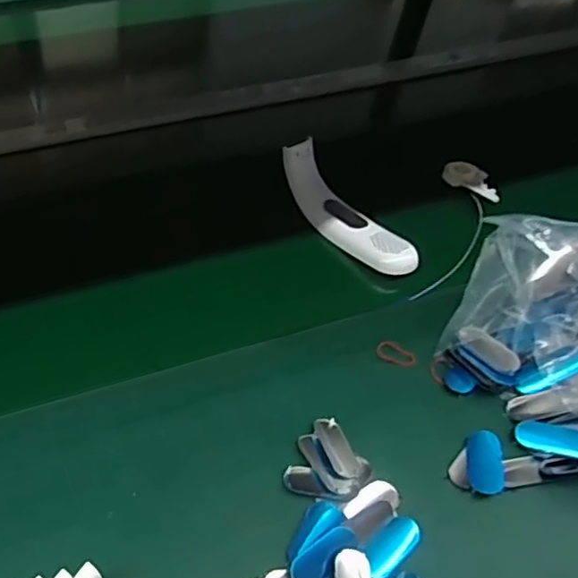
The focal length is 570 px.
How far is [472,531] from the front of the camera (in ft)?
1.55

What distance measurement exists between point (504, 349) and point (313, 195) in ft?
0.88

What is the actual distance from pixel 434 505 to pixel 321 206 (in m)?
0.36

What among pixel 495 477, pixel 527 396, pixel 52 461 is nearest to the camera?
pixel 52 461

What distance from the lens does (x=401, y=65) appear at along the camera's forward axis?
1.06 m

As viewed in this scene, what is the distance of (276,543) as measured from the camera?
42.2cm

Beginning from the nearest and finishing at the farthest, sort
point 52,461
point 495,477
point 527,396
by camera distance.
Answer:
1. point 52,461
2. point 495,477
3. point 527,396

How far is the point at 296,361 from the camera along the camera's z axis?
1.853 ft

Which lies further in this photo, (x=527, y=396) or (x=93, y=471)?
(x=527, y=396)

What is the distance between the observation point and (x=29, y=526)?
38.2 cm

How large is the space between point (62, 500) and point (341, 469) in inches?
8.91

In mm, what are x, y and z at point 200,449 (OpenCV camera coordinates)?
(-76, 137, 464)

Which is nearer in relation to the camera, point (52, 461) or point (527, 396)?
point (52, 461)

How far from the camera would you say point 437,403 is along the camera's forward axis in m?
0.55

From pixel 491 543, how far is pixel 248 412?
211 millimetres

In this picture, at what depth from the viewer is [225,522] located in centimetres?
42.7

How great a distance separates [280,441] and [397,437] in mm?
105

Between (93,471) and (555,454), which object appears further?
(555,454)

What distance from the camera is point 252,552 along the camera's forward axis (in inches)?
16.32

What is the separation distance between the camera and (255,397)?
0.51 m

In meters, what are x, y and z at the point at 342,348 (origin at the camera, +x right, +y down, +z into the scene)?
(0.044, 0.063, 0.581)

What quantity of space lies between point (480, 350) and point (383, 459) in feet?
0.47

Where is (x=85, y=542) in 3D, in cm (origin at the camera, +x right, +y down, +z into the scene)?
(-15.2, 19.1, 38.7)
